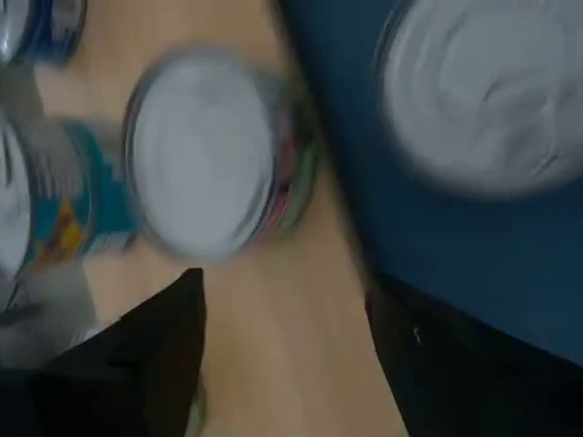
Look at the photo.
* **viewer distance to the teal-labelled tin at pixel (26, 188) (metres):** 0.162
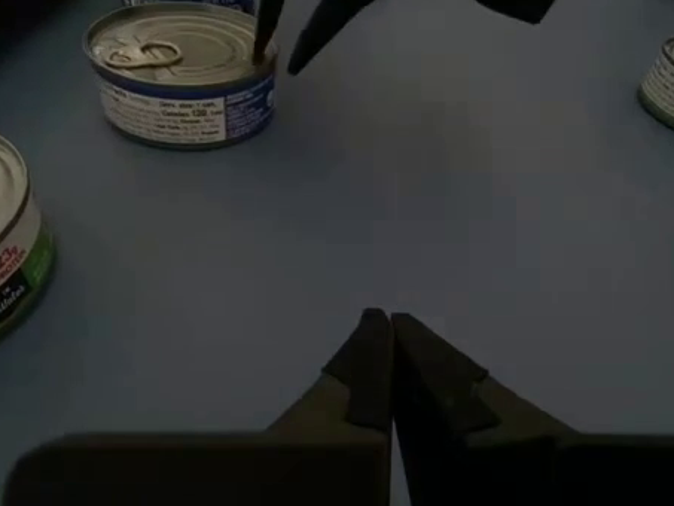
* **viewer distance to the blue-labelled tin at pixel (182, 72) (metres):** 0.209
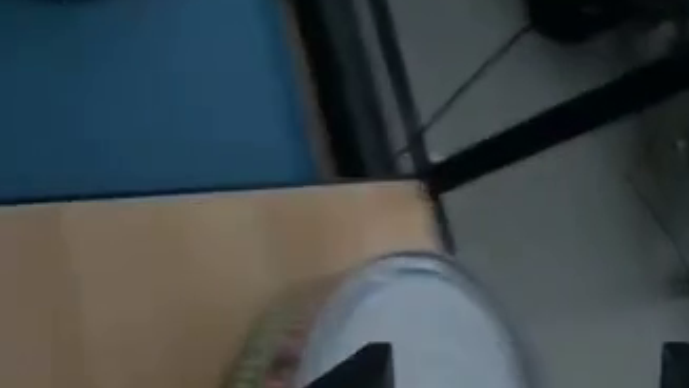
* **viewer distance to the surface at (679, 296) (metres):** 2.187
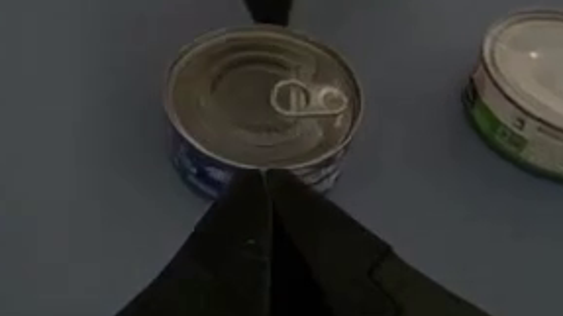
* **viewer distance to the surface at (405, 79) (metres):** 0.337
